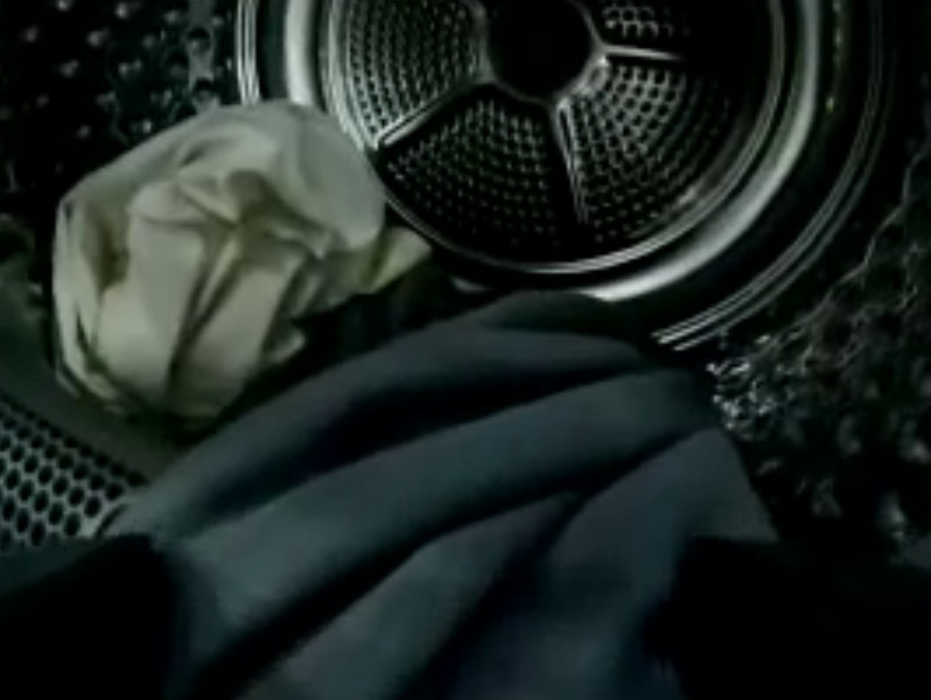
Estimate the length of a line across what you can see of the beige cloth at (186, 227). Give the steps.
True span: about 12.2 cm
Opposite edges: (133, 152), (285, 366)
Apparent span = sqrt((285 - 133)^2 + (366 - 152)^2) = 262 px
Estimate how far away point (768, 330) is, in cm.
39.9
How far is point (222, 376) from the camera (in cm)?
22.4
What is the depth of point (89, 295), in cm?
22.7
